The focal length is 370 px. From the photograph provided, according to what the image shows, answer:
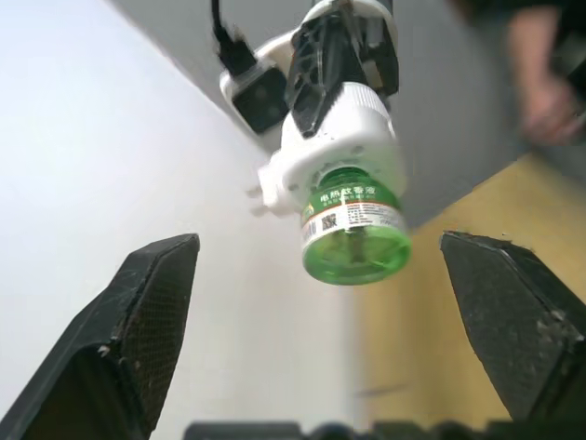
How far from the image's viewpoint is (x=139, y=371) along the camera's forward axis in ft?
0.215

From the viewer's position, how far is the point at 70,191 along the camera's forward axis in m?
0.315

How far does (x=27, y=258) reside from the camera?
0.249 m

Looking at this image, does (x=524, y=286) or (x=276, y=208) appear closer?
(x=524, y=286)

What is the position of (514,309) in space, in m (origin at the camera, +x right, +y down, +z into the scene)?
(0.044, 0.018, 0.072)

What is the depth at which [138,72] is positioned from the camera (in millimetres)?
577

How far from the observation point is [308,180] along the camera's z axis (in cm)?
15.1

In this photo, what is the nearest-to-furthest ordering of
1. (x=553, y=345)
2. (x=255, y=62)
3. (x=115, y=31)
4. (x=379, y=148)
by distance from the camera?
1. (x=553, y=345)
2. (x=379, y=148)
3. (x=255, y=62)
4. (x=115, y=31)

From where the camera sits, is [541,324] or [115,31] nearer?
[541,324]

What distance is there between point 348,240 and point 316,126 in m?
0.048

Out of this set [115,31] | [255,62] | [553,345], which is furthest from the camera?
[115,31]

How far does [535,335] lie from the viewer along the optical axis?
6.6 cm

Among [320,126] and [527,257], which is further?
[320,126]

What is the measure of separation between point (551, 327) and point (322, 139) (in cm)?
10.0

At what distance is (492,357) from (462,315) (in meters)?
0.015

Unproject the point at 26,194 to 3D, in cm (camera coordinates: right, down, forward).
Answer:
(-20.6, -1.9, 28.1)

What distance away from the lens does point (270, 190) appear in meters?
0.168

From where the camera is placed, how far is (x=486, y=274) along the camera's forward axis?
0.269 feet

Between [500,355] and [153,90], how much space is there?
60.5cm

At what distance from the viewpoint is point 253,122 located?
0.871 ft

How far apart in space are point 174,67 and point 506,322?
68.3 cm

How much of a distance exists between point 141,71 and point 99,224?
37.5 cm

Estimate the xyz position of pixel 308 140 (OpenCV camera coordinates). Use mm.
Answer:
(6, -32, 147)
